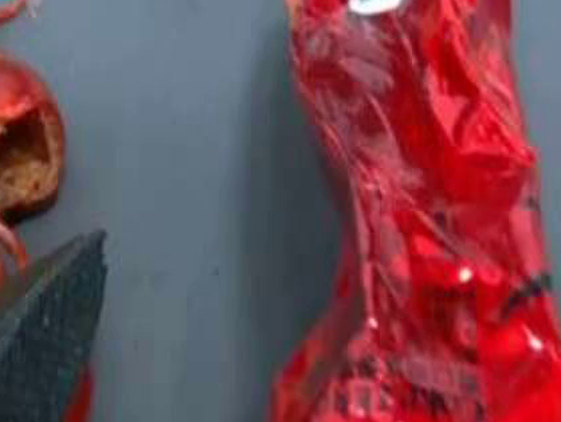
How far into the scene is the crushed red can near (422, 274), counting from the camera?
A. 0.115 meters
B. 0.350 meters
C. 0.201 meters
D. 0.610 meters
A.
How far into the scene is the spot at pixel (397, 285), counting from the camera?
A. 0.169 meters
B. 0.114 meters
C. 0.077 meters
B.
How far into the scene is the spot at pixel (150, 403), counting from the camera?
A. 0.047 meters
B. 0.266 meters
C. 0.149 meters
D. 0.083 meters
C.
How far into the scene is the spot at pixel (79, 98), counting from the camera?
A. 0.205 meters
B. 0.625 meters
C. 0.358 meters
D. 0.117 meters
A.
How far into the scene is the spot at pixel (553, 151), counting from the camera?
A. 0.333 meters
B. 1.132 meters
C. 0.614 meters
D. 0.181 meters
D.
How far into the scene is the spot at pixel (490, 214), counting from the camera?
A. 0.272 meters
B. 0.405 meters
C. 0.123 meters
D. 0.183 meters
C.
